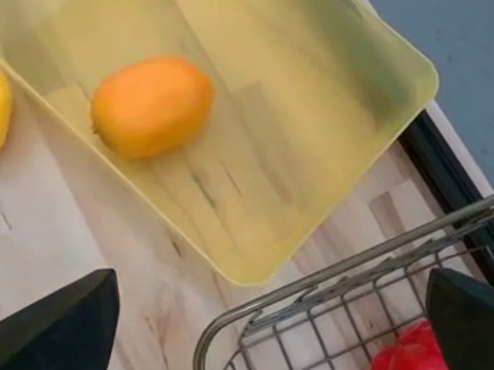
right or left: which way should the yellow tray seen at column 72, row 12 be moved, in this photo, to come into line with the gripper? Right.
gripper needs to back off from the yellow tray seen at column 72, row 12 — up or down in the frame? Down.
